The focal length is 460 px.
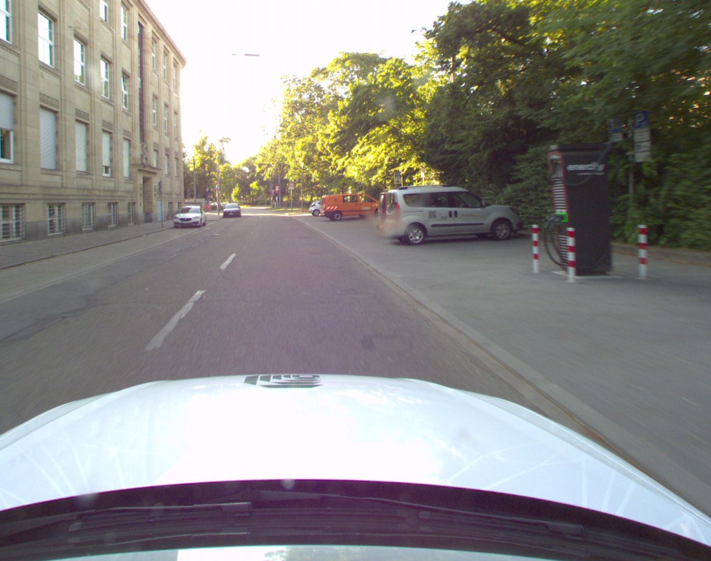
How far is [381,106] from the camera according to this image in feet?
90.5

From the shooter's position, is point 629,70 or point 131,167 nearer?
point 629,70

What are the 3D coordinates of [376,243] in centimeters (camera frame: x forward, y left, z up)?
(1578, -58, 125)

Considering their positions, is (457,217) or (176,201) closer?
(457,217)

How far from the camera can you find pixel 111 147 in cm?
2468

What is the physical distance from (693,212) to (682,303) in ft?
18.9

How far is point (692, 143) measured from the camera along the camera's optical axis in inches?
439

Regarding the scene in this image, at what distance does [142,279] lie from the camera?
9074 millimetres

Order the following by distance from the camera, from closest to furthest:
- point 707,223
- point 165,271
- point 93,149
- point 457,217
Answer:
1. point 165,271
2. point 707,223
3. point 457,217
4. point 93,149

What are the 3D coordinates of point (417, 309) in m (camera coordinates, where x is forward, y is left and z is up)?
(7.02, -0.81, -0.36)

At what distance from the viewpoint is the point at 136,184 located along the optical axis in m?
28.4

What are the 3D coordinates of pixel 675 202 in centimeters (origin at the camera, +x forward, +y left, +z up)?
(1182, -713, 189)

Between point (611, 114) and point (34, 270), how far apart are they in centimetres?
1434

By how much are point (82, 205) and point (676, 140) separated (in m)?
22.6

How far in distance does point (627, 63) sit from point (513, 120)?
8.41 metres

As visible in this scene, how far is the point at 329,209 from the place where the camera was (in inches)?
1332

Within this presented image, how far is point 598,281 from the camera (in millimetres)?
8486

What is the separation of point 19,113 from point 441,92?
16118 millimetres

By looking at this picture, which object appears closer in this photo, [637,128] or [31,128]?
[637,128]

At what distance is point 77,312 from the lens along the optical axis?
6.37 m

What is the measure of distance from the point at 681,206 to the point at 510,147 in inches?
321

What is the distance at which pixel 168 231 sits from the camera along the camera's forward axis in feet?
80.8

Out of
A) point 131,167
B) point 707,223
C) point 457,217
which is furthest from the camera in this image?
point 131,167
